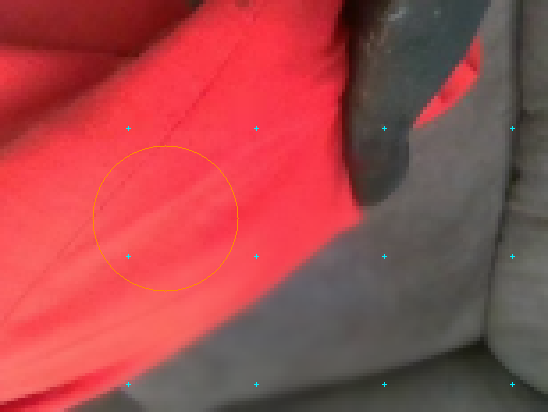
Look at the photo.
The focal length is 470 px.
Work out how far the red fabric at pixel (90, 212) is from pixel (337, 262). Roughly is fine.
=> 39 cm
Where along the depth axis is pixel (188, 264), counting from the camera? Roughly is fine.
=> 7 cm
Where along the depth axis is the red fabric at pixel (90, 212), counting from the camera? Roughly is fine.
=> 6 cm
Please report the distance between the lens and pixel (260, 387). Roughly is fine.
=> 61 cm
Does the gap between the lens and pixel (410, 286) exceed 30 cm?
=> yep
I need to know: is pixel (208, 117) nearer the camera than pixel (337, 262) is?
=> yep
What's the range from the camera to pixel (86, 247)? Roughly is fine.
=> 7 cm
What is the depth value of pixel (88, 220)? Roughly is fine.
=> 6 cm
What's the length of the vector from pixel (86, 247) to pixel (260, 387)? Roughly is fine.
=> 59 cm
